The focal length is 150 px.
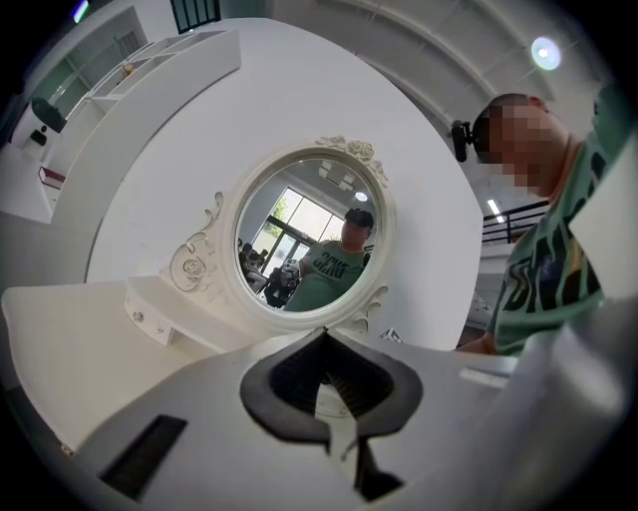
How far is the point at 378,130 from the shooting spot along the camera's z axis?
56.7cm

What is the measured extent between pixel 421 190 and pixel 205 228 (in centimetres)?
85.8

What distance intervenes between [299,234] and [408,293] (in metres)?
0.464

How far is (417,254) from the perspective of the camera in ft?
1.811

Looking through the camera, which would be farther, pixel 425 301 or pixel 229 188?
pixel 425 301

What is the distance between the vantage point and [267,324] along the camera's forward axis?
15.51 inches

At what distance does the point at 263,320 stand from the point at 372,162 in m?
0.647

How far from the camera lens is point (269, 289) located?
1.450 feet

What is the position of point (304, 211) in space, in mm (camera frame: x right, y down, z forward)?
(-56, -147, 496)

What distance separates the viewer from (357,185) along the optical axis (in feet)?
1.760

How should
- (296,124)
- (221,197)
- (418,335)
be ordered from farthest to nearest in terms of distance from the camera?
(418,335), (296,124), (221,197)

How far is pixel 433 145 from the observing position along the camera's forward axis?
694mm

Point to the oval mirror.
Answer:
(311, 235)

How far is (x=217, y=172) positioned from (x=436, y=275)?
3.102 ft

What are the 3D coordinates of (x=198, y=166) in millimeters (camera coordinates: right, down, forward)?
(-417, -302, 386)

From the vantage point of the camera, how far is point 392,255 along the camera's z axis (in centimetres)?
51.1

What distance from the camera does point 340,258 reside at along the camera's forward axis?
501mm

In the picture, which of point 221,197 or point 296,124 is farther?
point 296,124
